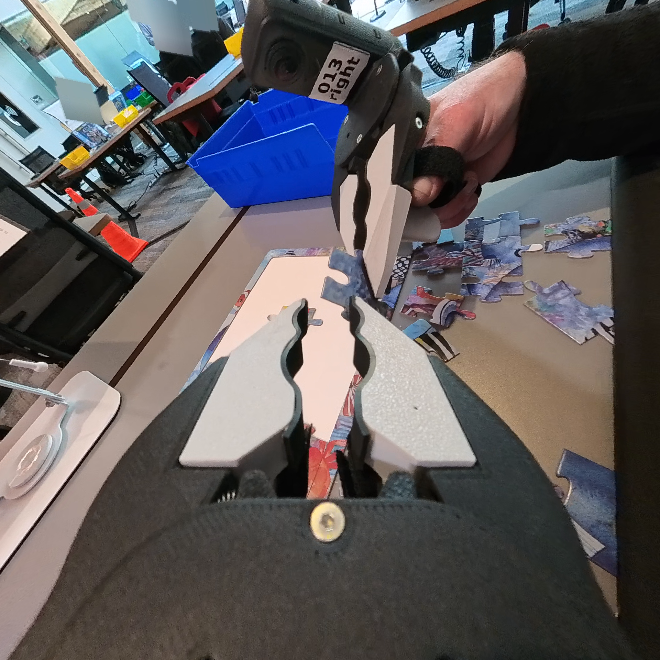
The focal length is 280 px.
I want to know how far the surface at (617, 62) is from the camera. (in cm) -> Roughly 18.6 centimetres
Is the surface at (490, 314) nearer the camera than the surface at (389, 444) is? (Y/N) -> N
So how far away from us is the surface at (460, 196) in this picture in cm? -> Roughly 21.1 centimetres
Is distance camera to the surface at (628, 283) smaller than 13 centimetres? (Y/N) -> N
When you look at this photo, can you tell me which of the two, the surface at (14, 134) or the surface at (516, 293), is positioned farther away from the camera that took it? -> The surface at (14, 134)
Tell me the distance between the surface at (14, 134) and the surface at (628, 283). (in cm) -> Roughly 775.1 centimetres
